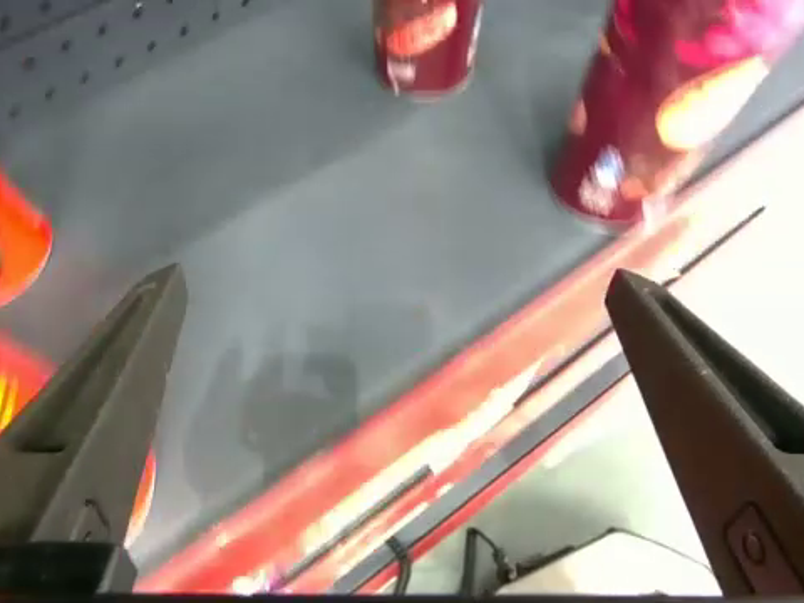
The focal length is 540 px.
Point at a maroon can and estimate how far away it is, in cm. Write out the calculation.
Pixel: (424, 27)
Edge pixels: (376, 48), (474, 48)
Span in pixels = 474 - 376 = 98 px
Physical span ≈ 6.1 cm
Distance from the camera = focal length × physical span / span in pixels = 540 × 6.1 / 98 = 33.6 cm
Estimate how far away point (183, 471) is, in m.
0.25
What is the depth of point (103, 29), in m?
0.35
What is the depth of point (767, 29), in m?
0.19
